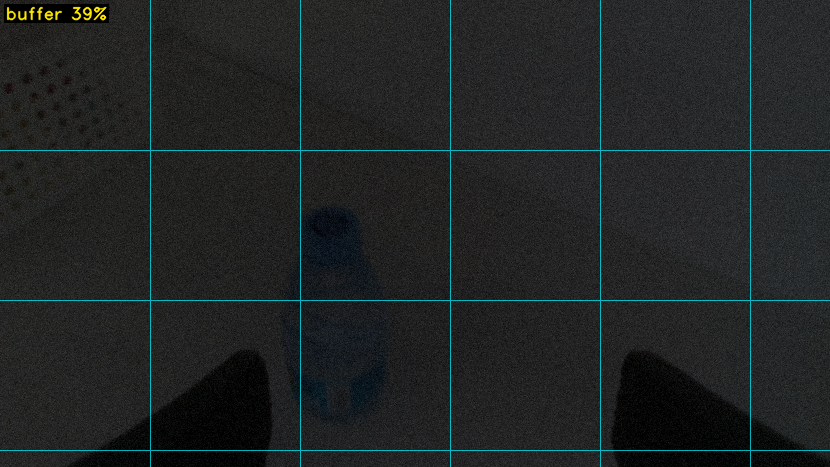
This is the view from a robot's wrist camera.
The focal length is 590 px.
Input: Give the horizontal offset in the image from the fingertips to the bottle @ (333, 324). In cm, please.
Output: 5.1 centimetres to the left
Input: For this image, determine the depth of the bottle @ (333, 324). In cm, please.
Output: 32.0 centimetres
